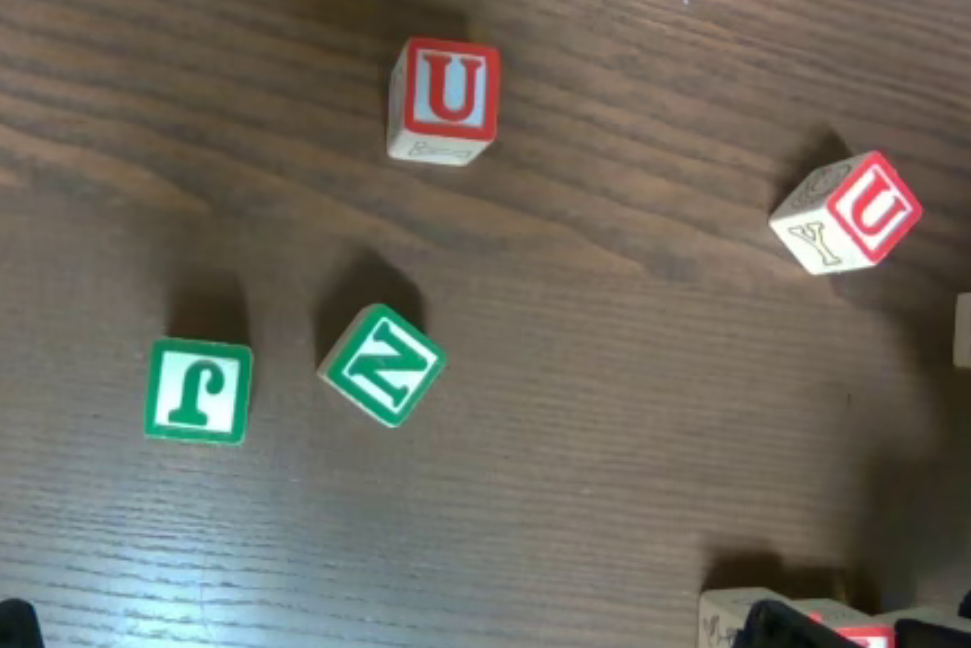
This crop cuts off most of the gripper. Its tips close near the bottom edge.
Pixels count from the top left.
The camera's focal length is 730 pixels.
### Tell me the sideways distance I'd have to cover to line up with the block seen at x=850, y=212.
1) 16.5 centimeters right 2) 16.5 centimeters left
1) 16.5 centimeters right

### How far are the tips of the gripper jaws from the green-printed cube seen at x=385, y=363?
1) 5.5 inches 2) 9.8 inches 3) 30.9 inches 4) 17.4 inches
1) 5.5 inches

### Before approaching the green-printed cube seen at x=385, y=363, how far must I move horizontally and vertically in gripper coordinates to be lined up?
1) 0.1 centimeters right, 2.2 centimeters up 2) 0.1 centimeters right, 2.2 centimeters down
2) 0.1 centimeters right, 2.2 centimeters down

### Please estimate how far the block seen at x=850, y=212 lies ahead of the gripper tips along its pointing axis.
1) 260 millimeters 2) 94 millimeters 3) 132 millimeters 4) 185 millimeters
4) 185 millimeters

